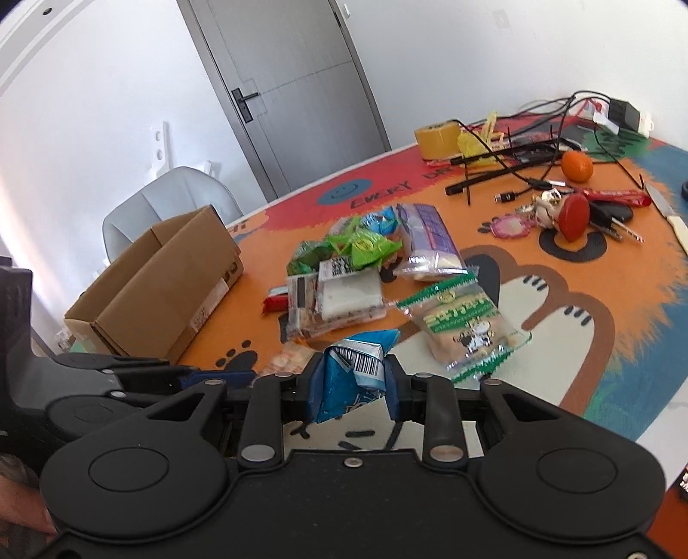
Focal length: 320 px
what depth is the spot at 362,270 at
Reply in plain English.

Close to 264 mm.

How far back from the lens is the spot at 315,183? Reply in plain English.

The spot at 315,183 sits about 624 mm away.

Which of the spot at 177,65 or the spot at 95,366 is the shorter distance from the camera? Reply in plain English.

Going with the spot at 95,366.

